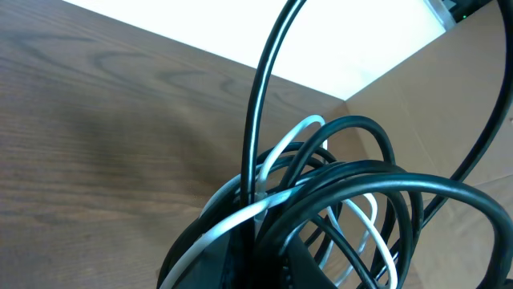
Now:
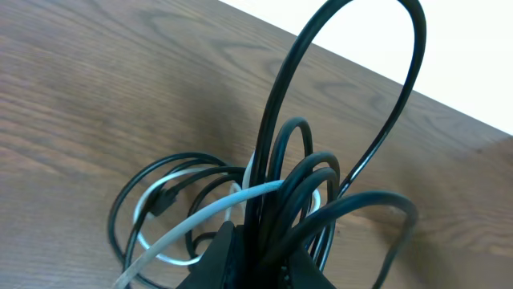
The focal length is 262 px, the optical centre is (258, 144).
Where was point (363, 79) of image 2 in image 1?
[211, 65]
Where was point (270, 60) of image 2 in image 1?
[98, 54]
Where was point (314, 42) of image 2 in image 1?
[152, 30]
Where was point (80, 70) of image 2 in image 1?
out of view
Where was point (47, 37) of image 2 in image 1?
out of view
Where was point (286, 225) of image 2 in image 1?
on the gripper
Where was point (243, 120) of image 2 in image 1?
[68, 124]
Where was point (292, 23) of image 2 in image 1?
[120, 11]
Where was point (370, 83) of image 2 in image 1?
[219, 68]
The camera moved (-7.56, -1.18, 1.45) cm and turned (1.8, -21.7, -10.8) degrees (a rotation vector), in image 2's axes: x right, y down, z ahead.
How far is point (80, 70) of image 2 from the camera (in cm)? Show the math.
Match in image 1: out of view, so can't triangulate
Depth by eye ≈ 31.5 cm
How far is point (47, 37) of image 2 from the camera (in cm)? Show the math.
Match in image 1: out of view, so can't triangulate
Depth by eye ≈ 31.2 cm
